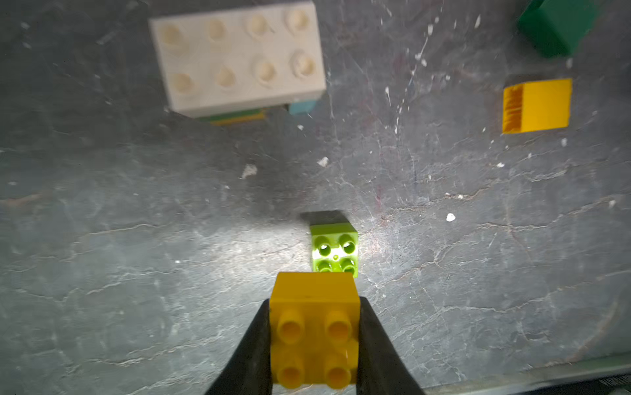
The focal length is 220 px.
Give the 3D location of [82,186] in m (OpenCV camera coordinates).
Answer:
(-0.149, -0.001, 0.141)

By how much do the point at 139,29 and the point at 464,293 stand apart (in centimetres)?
29.9

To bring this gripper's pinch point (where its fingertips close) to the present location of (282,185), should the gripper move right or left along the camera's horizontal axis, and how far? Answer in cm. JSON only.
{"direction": "left", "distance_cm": 2.3}

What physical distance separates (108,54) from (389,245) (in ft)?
0.726

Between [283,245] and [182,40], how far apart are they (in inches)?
4.92

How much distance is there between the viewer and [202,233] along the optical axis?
15.5 centimetres

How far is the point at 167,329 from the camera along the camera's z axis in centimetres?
16.2

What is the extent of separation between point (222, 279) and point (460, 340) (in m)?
0.214

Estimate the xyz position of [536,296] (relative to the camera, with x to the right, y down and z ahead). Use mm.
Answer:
(204, 93, 203)

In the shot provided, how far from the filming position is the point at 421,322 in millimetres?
190

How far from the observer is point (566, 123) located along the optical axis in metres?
0.163

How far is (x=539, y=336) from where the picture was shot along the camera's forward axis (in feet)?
0.692

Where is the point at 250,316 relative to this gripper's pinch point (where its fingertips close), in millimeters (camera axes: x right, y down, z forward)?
(-49, 41, 74)

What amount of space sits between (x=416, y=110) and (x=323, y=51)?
3.01 inches

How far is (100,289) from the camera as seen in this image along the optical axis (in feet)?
0.498

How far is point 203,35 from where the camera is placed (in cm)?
8.5

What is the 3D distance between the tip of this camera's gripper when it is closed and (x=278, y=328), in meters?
0.027

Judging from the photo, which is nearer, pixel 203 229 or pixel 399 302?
pixel 203 229

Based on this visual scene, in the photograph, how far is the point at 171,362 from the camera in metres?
0.167

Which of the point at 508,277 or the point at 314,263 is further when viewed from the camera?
the point at 508,277

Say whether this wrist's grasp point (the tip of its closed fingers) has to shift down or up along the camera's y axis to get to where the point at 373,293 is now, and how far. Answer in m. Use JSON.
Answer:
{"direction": "down", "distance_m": 0.029}

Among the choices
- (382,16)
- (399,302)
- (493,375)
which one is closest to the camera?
(382,16)

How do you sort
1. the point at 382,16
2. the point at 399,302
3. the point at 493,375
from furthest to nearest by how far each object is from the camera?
1. the point at 493,375
2. the point at 399,302
3. the point at 382,16

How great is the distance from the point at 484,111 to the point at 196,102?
0.643 ft

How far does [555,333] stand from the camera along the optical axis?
0.699ft

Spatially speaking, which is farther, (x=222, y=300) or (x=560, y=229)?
(x=560, y=229)

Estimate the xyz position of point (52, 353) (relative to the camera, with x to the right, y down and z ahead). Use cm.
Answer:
(-18.4, 10.7, 15.4)
